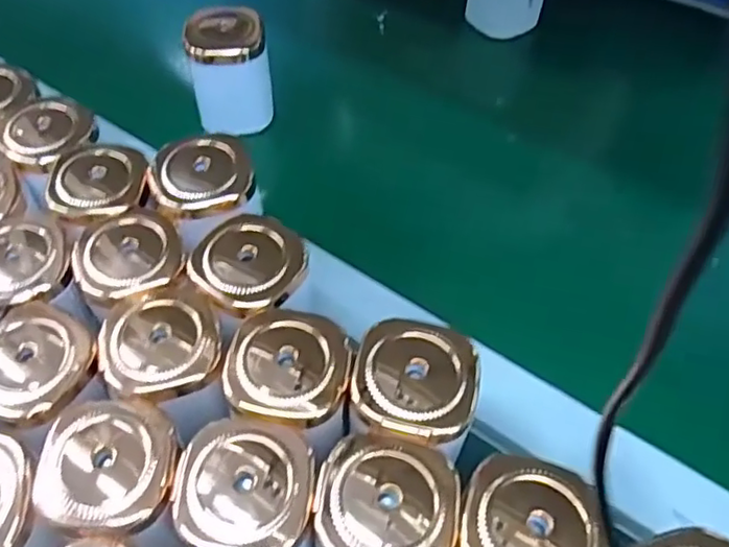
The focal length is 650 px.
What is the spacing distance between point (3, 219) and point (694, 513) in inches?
14.79

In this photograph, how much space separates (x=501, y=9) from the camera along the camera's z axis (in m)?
0.54

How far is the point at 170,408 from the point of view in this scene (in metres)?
0.28

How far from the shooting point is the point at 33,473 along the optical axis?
256 mm

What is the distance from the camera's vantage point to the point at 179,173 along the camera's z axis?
0.35m

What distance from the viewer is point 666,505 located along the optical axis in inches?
12.68

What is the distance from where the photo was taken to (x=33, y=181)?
36.2 cm

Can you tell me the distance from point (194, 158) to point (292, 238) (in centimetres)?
7.8

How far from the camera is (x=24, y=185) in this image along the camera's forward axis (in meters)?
0.36

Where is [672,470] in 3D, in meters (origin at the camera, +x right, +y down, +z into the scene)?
(0.144, 0.093, 0.326)

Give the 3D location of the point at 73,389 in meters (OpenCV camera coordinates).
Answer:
(-0.131, 0.052, 0.285)

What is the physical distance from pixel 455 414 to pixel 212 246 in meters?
0.14

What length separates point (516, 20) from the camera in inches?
21.62

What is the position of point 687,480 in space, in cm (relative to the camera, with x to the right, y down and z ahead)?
(15.2, 9.7, 32.6)

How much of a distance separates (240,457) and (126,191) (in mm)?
156

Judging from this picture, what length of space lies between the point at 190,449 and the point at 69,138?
0.21m

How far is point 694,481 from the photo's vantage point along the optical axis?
0.33 m
